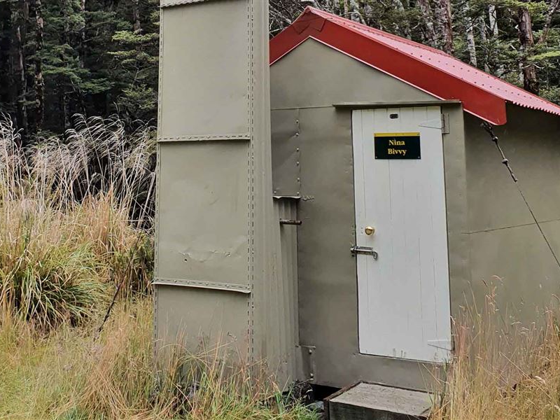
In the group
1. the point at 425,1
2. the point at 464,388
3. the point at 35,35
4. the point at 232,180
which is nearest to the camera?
the point at 464,388

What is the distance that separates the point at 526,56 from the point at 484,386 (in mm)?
6477

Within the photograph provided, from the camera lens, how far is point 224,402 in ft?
12.4

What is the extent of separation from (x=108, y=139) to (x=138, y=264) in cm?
195

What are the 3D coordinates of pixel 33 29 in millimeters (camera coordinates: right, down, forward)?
(-7635, -5597, 19249)

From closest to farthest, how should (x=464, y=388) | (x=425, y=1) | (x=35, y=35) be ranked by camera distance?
(x=464, y=388), (x=425, y=1), (x=35, y=35)

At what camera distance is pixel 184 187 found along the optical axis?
426cm

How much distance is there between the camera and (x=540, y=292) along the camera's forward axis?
186 inches

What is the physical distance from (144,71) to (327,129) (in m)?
12.0

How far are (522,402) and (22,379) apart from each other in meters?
3.45

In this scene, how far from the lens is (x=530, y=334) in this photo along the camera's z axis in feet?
14.2

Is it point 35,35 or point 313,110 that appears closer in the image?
point 313,110

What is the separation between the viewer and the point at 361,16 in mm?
9726

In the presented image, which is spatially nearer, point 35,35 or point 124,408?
point 124,408

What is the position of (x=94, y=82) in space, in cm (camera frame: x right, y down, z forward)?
(-577, -398, 1928)

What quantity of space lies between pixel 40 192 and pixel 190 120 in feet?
10.6

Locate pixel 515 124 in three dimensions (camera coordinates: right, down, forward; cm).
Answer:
(175, -63, 450)

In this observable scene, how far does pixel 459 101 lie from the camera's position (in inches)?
148

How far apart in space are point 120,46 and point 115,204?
1409 cm

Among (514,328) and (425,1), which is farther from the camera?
(425,1)

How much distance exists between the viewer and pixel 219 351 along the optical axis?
4.04 m

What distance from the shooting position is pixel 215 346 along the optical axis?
406cm

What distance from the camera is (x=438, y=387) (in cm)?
363
